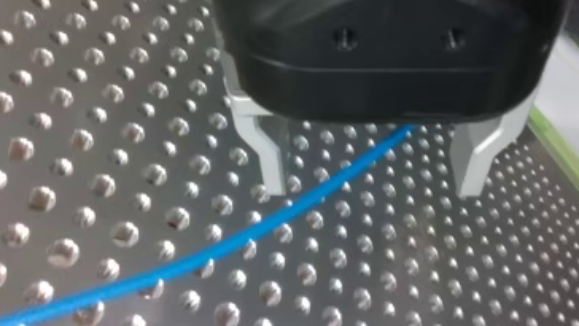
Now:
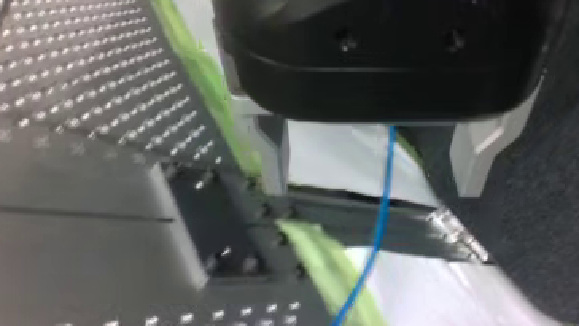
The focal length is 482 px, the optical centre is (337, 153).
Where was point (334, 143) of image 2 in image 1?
out of view
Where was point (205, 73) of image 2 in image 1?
out of view
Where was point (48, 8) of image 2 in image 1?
out of view
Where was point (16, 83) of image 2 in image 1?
out of view
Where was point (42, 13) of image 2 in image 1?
out of view
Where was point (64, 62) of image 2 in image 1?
out of view
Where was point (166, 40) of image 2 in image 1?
out of view
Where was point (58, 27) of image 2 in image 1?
out of view
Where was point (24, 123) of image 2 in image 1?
out of view
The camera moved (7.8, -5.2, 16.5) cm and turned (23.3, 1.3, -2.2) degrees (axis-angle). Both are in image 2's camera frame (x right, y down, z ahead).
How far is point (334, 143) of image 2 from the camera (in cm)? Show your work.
Match in image 1: out of view, so can't triangulate
Estimated depth ≈ 60.2 cm
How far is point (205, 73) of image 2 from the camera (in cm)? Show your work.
Match in image 1: out of view, so can't triangulate
Estimated depth ≈ 50.6 cm
